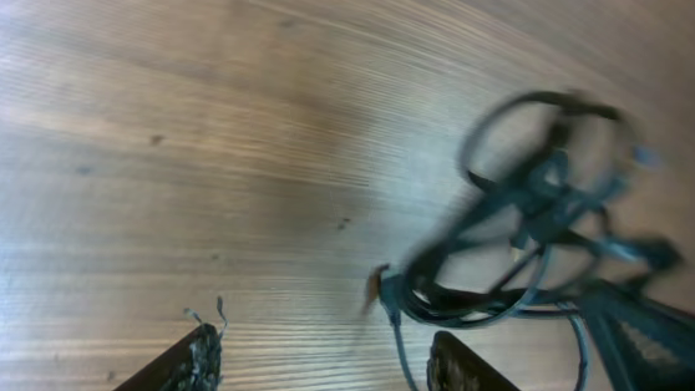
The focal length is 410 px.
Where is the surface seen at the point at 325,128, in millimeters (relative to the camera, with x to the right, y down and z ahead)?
(-16, -47, 288)

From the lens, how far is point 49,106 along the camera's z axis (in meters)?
0.211

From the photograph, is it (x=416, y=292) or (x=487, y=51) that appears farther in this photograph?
(x=416, y=292)

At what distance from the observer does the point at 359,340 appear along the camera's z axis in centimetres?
37.2

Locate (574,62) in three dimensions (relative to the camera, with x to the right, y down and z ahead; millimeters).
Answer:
(206, -120, 376)

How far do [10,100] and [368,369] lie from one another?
349 millimetres

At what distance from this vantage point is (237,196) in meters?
0.275

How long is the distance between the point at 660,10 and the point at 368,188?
34.4 centimetres

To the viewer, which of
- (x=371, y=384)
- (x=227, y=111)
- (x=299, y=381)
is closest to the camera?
(x=227, y=111)

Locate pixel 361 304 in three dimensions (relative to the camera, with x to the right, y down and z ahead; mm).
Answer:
(12, 97, 358)

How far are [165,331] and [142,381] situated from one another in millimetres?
252

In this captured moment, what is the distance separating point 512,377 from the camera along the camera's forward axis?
51.4 centimetres

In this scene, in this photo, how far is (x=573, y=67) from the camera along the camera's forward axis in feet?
1.237

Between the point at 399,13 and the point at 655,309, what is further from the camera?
the point at 399,13

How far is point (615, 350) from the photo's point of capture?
0.217 m

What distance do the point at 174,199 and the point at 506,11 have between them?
28.6cm

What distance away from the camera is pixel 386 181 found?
1.071 ft

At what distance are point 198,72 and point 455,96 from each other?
19.7 centimetres

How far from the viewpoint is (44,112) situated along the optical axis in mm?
211

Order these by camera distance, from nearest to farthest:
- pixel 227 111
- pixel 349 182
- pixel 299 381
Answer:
pixel 227 111, pixel 349 182, pixel 299 381

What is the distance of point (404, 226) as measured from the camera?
35.0cm
